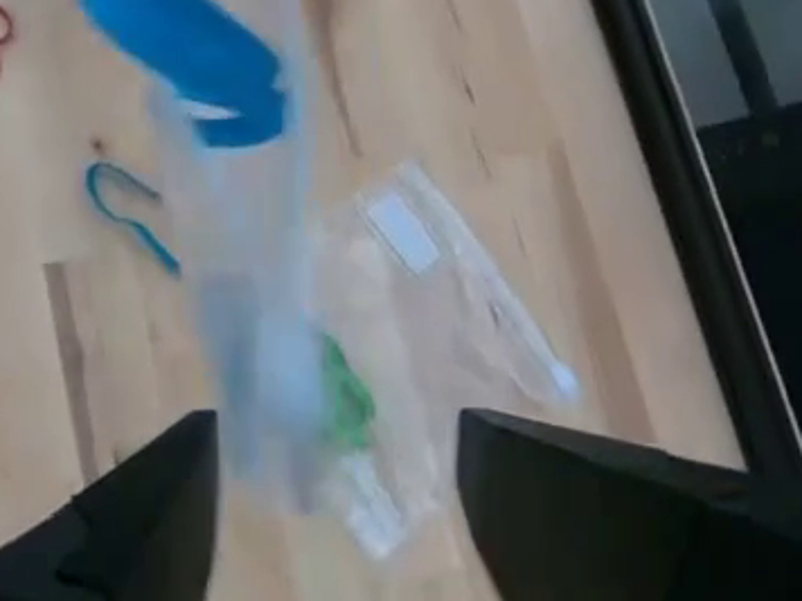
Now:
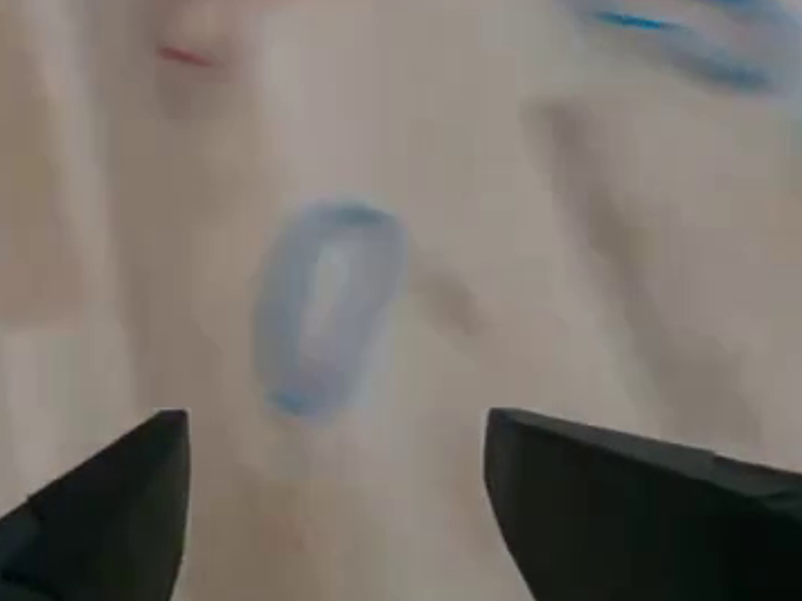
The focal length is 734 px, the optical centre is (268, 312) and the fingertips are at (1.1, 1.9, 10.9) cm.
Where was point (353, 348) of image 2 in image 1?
out of view
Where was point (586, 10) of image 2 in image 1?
[92, 205]
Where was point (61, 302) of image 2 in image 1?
out of view
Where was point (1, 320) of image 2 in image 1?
out of view
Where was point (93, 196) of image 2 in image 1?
out of view
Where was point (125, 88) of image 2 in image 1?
out of view
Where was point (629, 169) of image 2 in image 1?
[96, 319]
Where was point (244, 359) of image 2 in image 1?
out of view
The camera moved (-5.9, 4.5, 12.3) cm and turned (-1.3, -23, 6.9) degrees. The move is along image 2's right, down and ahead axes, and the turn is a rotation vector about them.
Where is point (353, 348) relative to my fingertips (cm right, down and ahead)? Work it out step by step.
Same point in image 1: out of view, so can't triangulate
Estimated depth ≈ 26.0 cm
Right of the camera = (x - centre x) × depth / focal length = (353 - 268) × 26.0 / 734 = 3.0 cm
Down from the camera = (y - centre y) × depth / focal length = (348 - 312) × 26.0 / 734 = 1.3 cm
Offset = (right, down, depth) - fingertips = (3.0, 1.3, 26.0) - (1.1, 1.9, 10.9) = (1.9, -0.6, 15.1) cm
Would the fingertips close on that exact spot? no
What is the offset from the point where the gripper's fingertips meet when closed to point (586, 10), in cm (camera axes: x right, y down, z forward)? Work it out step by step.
Same point in image 1: (92, 205)
Lens distortion: small
Without the rotation = (92, 205) rotated by (1.3, 23, -6.9) degrees = (378, 194)
Shift in x = 378 - 586 = -208 px
Pixels from centre = 378 - 268 = 110 px
Depth = (focal length × move right - pixels from centre × move ahead) / shift = (734 × (-5.9) - 110 × 12.3) / (-208) = (-4330.6 - 1353) / (-208) = -5683.6 / (-208) = 27.3 cm
Right of the camera ≈ 12.0 cm
Down from the camera ≈ -11.4 cm
Offset = (right, down, depth) - fingertips = (12.0, -11.4, 27.3) - (1.1, 1.9, 10.9) = (10.9, -13.3, 16.4) cm
Would the fingertips close on that exact spot? no
